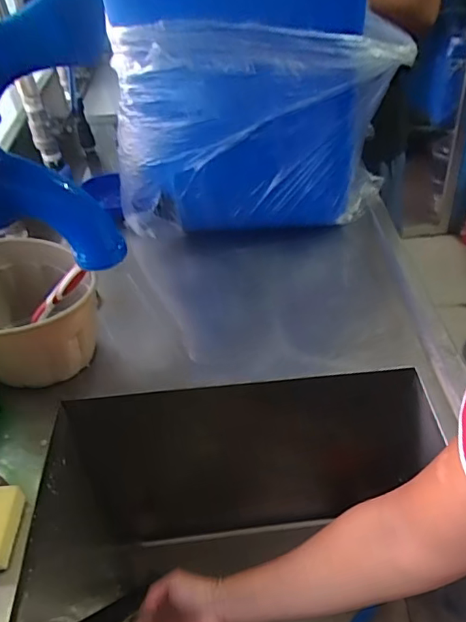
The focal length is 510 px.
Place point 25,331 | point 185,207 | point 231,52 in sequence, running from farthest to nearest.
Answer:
1. point 185,207
2. point 231,52
3. point 25,331

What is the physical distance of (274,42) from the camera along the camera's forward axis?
690 mm

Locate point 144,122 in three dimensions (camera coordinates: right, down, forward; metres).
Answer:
(-0.108, -0.234, 0.753)

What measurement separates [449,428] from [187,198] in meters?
0.51

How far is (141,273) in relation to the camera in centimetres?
85.3

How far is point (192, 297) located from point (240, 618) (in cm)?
44.6

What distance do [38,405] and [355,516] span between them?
38.7 centimetres

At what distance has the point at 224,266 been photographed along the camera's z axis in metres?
0.81

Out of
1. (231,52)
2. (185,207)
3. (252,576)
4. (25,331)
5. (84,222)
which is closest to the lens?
(84,222)

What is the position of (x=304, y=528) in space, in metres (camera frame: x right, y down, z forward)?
(0.121, 0.369, 0.799)

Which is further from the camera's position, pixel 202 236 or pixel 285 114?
pixel 202 236

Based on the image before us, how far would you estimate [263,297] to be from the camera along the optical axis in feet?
2.36

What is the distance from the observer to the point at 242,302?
725 mm

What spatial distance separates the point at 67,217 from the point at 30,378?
1.514 feet

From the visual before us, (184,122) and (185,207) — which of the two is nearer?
(184,122)

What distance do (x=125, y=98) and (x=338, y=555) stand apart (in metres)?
0.63

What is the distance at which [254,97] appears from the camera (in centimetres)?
71.2

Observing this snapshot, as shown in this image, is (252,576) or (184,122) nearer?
(252,576)

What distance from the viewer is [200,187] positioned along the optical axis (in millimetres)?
797

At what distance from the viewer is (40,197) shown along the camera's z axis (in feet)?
0.65

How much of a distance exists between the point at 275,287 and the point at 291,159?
0.18m

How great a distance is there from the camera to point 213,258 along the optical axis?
2.735ft

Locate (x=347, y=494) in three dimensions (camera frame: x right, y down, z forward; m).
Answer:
(0.200, 0.318, 0.816)
